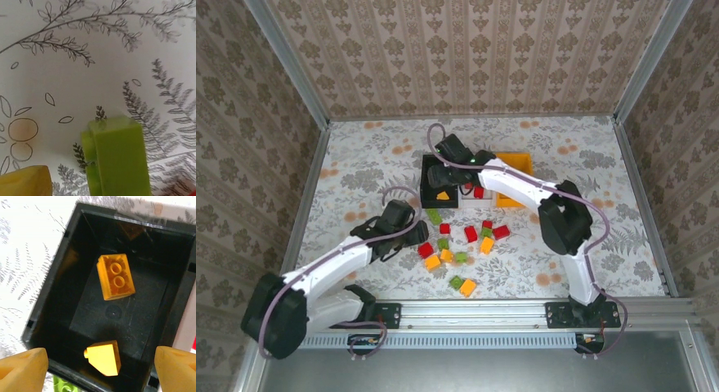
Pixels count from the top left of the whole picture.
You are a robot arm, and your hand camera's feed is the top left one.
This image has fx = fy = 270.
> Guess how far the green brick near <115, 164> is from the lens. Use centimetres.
~10.6 centimetres.
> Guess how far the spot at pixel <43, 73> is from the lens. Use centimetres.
~13.3 centimetres.
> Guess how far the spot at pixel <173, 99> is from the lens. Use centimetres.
~14.0 centimetres.
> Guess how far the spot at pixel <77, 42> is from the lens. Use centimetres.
~13.3 centimetres.
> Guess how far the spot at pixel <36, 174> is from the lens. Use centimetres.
~8.9 centimetres.
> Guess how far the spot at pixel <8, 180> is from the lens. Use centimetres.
~8.7 centimetres.
